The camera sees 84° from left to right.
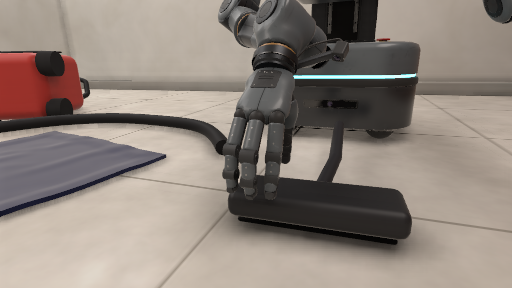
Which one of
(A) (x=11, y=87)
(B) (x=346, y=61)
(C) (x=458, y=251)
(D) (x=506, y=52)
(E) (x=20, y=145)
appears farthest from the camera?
(D) (x=506, y=52)

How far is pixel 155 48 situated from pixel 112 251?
7.344ft

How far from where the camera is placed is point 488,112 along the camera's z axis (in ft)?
3.62

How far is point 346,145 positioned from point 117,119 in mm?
793

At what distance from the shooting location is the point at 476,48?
5.226ft

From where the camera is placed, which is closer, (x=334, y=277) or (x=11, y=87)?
(x=334, y=277)

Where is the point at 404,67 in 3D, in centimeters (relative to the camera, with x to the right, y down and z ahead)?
(35.9, -18.5, 68.8)

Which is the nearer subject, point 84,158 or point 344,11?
point 84,158

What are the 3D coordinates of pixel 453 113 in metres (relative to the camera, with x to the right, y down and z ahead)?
(0.763, -0.118, 1.098)

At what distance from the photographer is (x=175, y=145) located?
2.469 ft

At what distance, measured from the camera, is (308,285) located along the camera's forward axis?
0.908 ft

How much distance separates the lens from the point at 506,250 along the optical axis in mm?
321

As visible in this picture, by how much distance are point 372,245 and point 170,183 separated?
34.8 cm

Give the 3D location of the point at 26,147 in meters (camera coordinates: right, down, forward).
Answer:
(-0.599, 0.009, 0.742)

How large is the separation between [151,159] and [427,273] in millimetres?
527

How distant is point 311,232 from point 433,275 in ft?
0.44

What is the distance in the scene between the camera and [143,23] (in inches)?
88.92

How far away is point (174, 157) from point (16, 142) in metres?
0.49

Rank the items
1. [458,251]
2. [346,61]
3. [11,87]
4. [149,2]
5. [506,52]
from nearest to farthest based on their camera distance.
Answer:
[458,251], [346,61], [11,87], [506,52], [149,2]

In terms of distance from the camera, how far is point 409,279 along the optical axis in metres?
0.28

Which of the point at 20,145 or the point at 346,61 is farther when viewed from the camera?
the point at 20,145

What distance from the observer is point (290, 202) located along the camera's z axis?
0.34 m

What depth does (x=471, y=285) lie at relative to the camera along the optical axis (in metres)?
0.27
